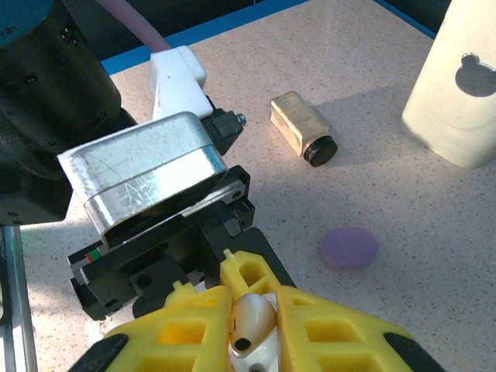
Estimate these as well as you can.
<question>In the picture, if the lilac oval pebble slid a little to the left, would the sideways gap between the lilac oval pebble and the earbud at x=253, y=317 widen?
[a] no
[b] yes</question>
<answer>[a]</answer>
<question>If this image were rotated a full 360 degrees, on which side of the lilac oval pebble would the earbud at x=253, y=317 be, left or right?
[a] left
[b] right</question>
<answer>[a]</answer>
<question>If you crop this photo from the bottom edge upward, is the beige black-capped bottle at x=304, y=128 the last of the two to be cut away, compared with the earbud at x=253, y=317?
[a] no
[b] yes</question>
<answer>[b]</answer>
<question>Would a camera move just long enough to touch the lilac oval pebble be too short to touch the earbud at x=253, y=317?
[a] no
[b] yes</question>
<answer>[a]</answer>
